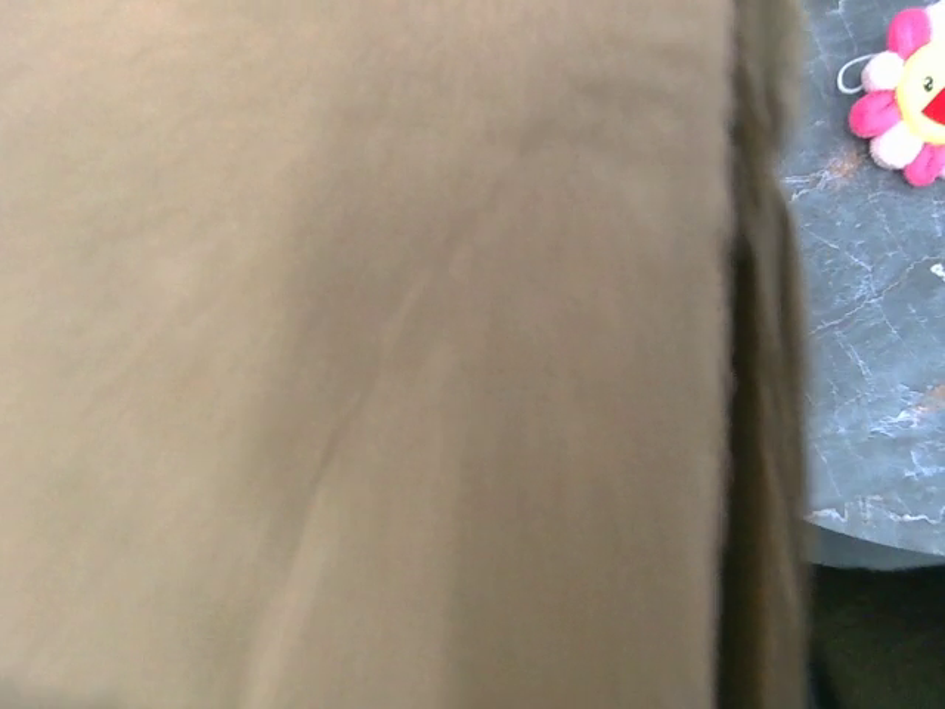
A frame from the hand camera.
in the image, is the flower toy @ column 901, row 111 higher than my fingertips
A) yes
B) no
A) yes
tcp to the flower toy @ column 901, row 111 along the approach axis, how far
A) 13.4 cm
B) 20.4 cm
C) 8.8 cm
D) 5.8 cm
A) 13.4 cm
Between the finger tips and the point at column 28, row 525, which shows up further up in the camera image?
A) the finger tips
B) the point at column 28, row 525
A) the finger tips
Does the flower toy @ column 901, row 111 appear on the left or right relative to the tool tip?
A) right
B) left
A) right
